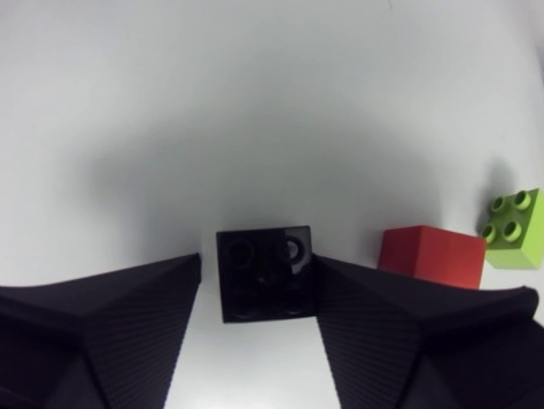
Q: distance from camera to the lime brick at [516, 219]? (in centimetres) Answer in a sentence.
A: The z-distance from the camera to the lime brick at [516, 219] is 9.7 cm.
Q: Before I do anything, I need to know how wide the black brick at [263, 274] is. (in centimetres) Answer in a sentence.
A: The black brick at [263, 274] measures 3.5 cm across.
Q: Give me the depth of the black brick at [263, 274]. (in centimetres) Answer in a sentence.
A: The camera is separated from the black brick at [263, 274] by 11.1 cm.
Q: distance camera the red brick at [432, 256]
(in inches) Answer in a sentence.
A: Measured from the camera, the red brick at [432, 256] is 3.4 in away.
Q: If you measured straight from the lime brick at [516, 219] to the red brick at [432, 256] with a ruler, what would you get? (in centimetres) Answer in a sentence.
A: Going straight from the lime brick at [516, 219] to the red brick at [432, 256] covers 5.8 cm.
